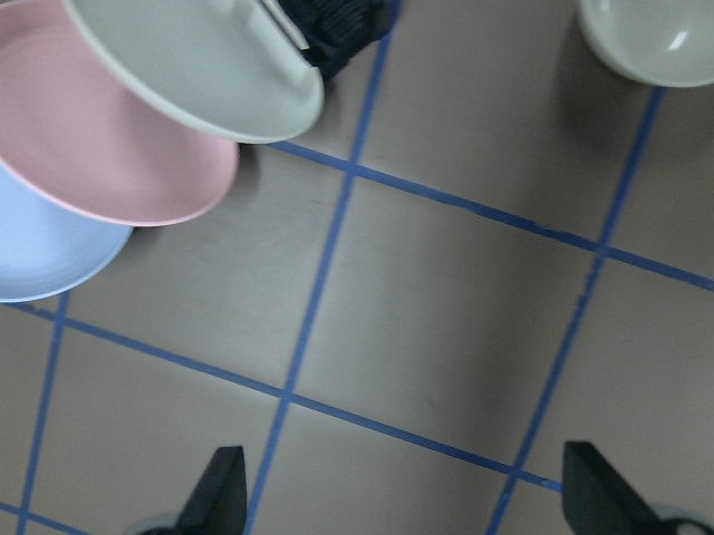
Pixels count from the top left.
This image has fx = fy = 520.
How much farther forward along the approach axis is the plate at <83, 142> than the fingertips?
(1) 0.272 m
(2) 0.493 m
(1) 0.272 m
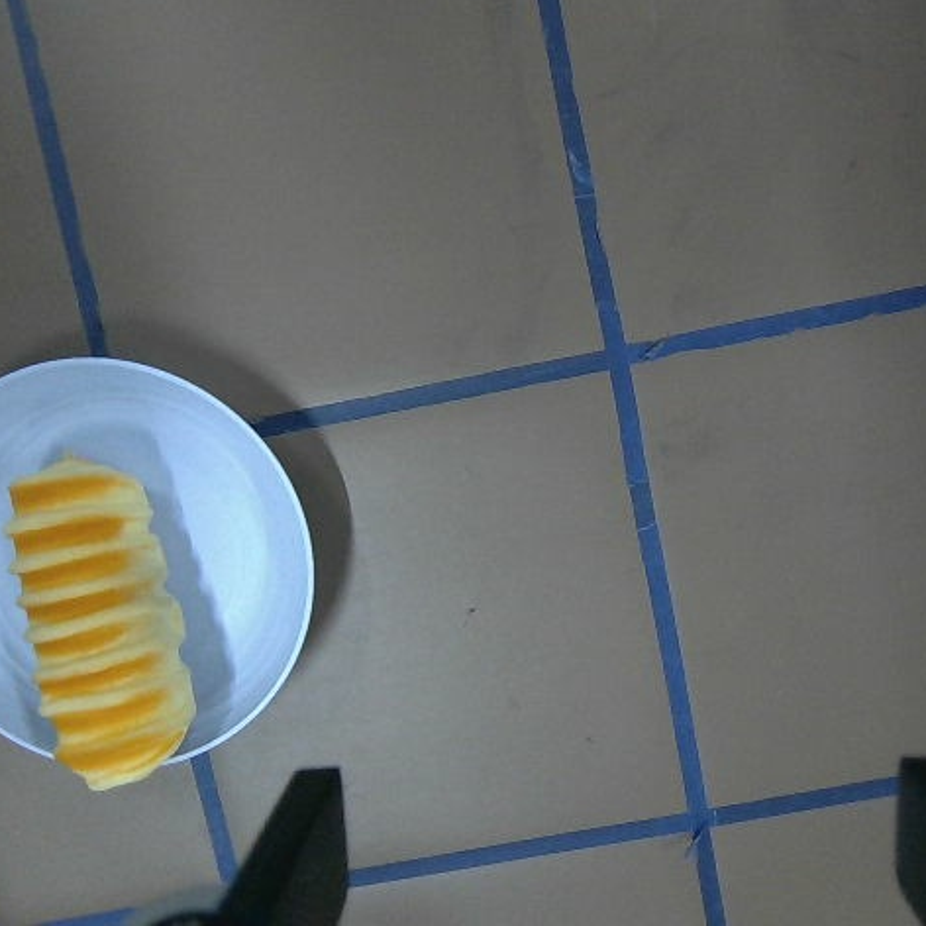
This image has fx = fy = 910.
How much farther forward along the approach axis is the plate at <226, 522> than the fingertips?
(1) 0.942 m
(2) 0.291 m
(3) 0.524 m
(2) 0.291 m
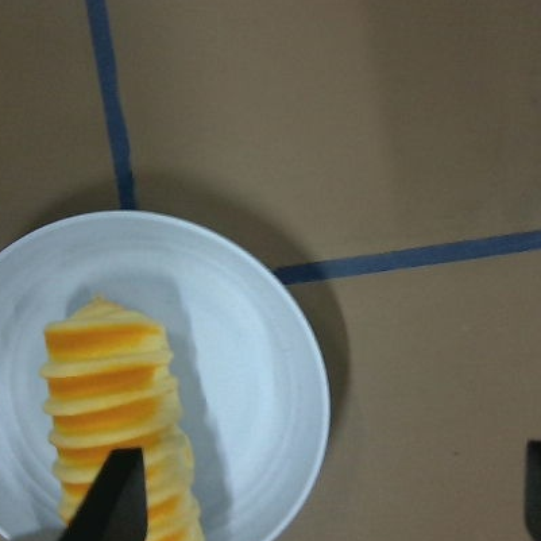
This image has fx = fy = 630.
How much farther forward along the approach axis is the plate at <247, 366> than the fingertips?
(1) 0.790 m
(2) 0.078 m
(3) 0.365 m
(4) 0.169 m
(4) 0.169 m
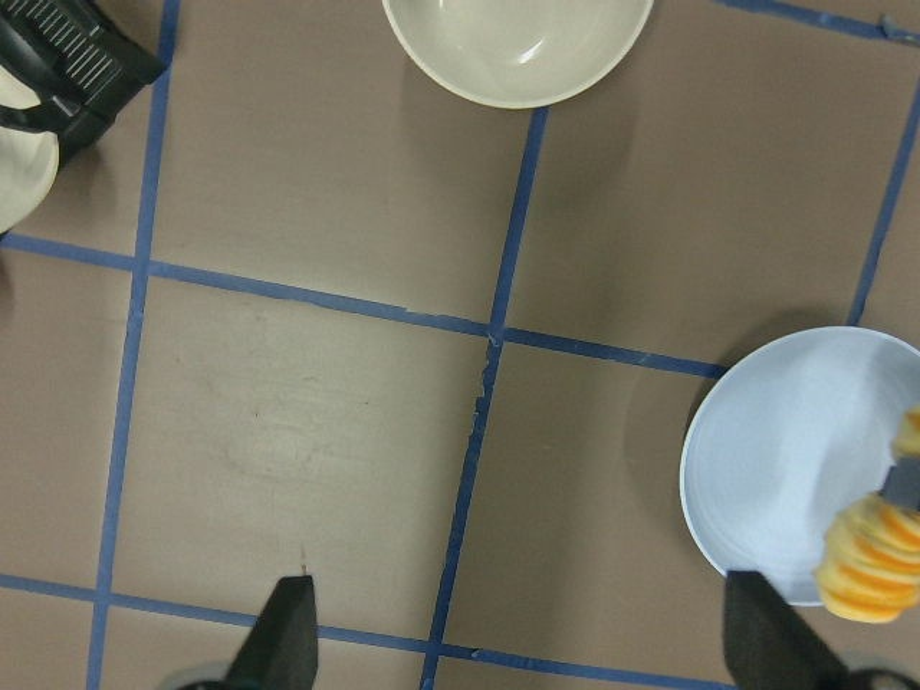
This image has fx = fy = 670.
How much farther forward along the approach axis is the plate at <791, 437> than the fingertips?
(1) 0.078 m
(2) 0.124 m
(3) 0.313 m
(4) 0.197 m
(3) 0.313 m
